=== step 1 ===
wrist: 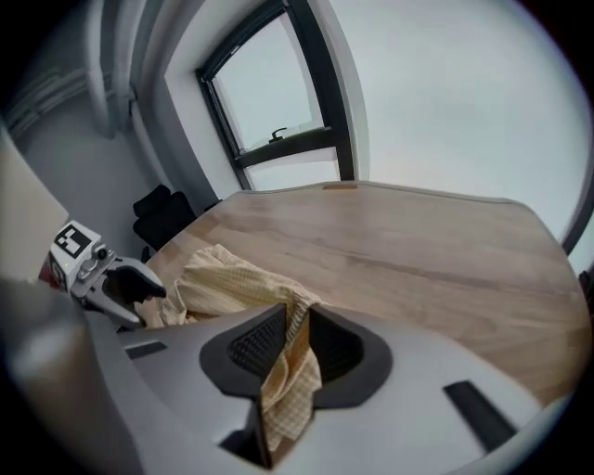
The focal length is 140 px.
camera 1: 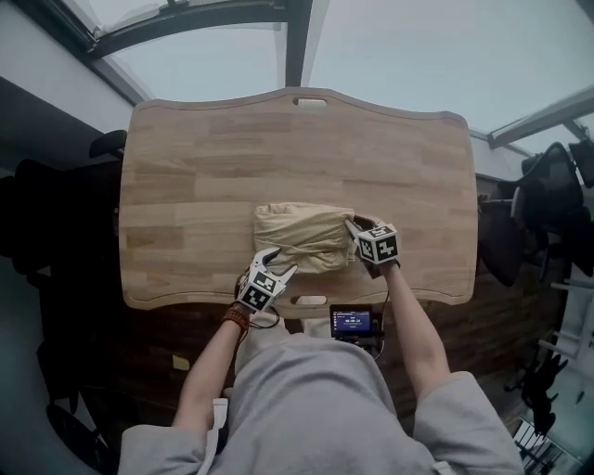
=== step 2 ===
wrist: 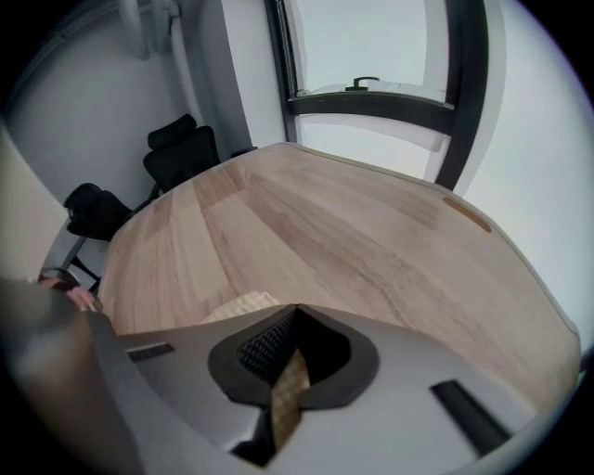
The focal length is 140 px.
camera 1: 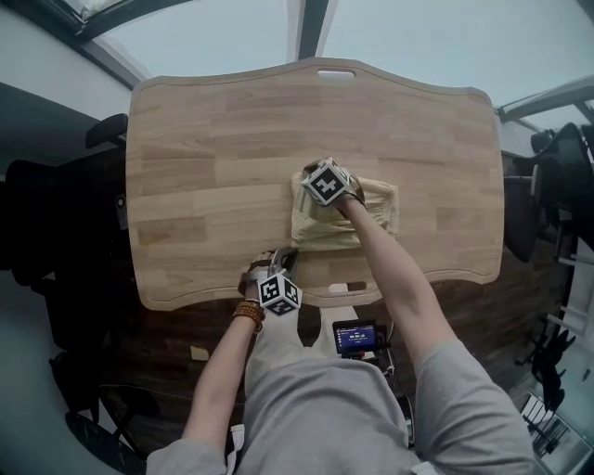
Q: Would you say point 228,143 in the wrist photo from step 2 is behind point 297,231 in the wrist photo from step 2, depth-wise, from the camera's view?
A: Yes.
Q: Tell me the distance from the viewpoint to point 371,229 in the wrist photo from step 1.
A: Around 25.7 cm.
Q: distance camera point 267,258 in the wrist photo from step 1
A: Around 27.5 cm.
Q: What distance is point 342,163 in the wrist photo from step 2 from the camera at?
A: Around 31.3 cm.
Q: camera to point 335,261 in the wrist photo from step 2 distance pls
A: Around 14.4 cm.
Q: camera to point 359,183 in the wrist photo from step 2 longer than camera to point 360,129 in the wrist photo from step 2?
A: No.
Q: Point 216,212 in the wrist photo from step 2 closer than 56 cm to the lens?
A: Yes.
